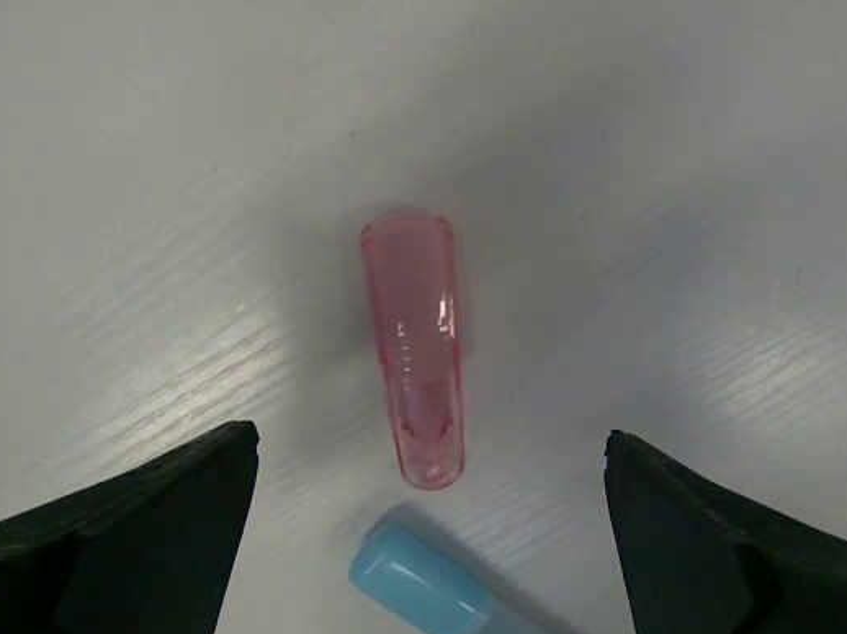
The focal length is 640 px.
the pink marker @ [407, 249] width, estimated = 2.4 cm.
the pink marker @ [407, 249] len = 8.5 cm.
